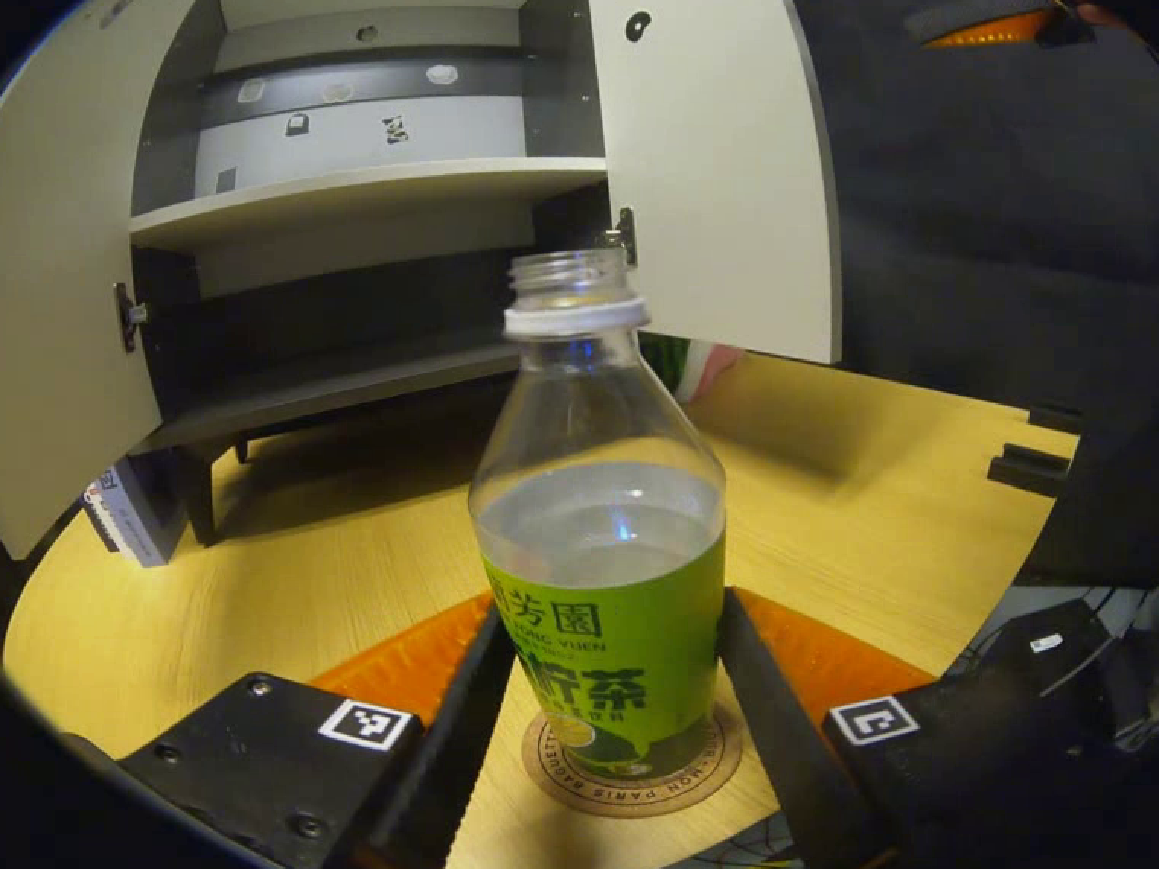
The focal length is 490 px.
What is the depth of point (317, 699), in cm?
6.1
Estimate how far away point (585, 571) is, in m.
0.090
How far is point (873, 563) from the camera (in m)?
0.267
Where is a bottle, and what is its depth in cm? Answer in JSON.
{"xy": [597, 480], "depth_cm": 9.4}
